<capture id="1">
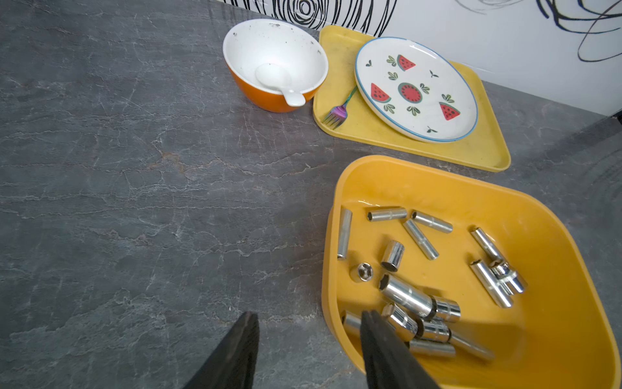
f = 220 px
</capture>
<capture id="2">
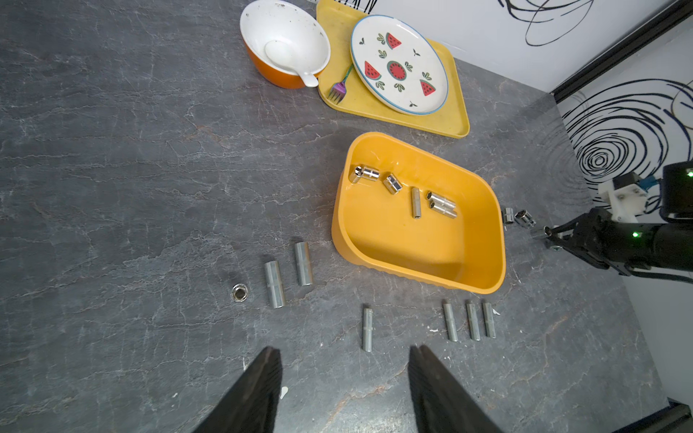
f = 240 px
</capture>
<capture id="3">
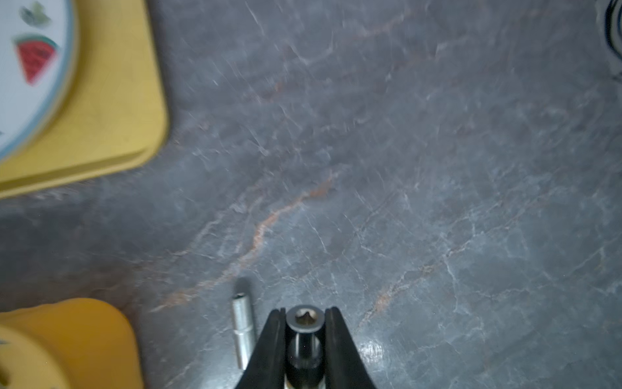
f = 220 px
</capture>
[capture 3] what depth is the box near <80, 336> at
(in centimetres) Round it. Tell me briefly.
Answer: About 12cm.
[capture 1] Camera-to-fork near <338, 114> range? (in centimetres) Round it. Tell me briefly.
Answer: Close to 29cm.
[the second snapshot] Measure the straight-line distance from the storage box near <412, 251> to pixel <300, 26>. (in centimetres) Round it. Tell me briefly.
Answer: approx 35cm
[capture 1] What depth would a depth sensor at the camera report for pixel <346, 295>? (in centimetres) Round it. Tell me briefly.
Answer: 21cm, roughly.
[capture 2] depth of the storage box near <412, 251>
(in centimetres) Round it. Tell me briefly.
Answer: Roughly 35cm from the viewpoint.
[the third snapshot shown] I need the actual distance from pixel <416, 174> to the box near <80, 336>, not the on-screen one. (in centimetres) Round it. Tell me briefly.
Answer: Estimated: 25cm.
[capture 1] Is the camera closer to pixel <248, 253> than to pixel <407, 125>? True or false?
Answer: True
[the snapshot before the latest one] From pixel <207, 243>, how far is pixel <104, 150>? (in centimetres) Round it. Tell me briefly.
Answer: I'd say 14cm.
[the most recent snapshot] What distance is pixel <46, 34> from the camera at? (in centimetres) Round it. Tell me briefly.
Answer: Somewhere near 16cm.
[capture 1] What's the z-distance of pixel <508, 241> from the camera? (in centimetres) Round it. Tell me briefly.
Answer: It's roughly 26cm from the lens.
